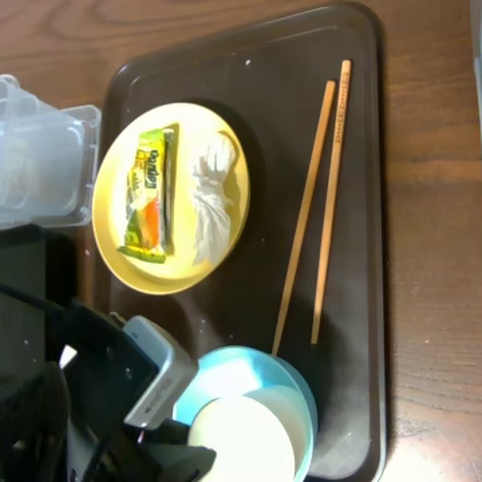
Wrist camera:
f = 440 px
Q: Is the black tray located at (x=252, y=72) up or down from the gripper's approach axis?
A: Move up.
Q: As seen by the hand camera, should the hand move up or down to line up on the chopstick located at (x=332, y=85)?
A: Up, toward the chopstick located at (x=332, y=85).
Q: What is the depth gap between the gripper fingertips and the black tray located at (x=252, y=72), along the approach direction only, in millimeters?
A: About 364 mm, forward only.
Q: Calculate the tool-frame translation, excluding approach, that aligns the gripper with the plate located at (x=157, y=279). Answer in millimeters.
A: Shift 115 mm left and 140 mm down.
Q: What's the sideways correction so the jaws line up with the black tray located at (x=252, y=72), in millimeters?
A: Estimate: 22 mm left.
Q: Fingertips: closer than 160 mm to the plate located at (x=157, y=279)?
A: No
